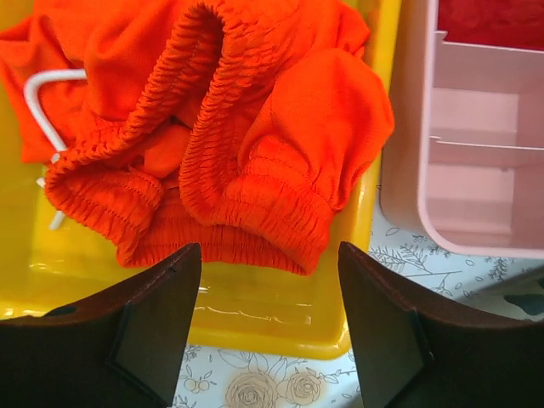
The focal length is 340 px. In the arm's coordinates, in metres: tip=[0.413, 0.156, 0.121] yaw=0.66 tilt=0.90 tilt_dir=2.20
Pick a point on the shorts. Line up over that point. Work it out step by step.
Shorts: pixel (212, 127)
Spot straight below the gripper: (267, 243)
Error right in the picture ≈ -0.030 m
Error up in the picture ≈ 0.064 m
Picture right, in the arm's axes = (cos(yaw), sin(yaw)) = (cos(0.66), sin(0.66)) = (0.790, 0.613)
Picture up, in the arm's axes = (-sin(yaw), cos(yaw)) = (-0.613, 0.790)
Move = error right · picture right + error up · picture up = -0.030 · (0.790, 0.613) + 0.064 · (-0.613, 0.790) = (-0.063, 0.032) m
New position = tip + move = (0.413, 0.156) + (-0.063, 0.032) = (0.350, 0.188) m
Length of the move = √((-0.063)² + 0.032²) = 0.071 m
Already lined up (within 0.02 m)? 0.071 ≥ 0.02, so no
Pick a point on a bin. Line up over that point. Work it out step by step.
Bin: pixel (280, 327)
Spot straight below the gripper: (267, 243)
Error right in the picture ≈ 0.010 m
Error up in the picture ≈ -0.056 m
Picture right, in the arm's axes = (cos(yaw), sin(yaw)) = (cos(0.66), sin(0.66)) = (0.790, 0.613)
Picture up, in the arm's axes = (-sin(yaw), cos(yaw)) = (-0.613, 0.790)
Move = error right · picture right + error up · picture up = 0.010 · (0.790, 0.613) + (-0.056) · (-0.613, 0.790) = (0.042, -0.038) m
New position = tip + move = (0.413, 0.156) + (0.042, -0.038) = (0.455, 0.118) m
Length of the move = √(0.042² + (-0.038)²) = 0.057 m
Already lined up (within 0.02 m)? 0.057 ≥ 0.02, so no
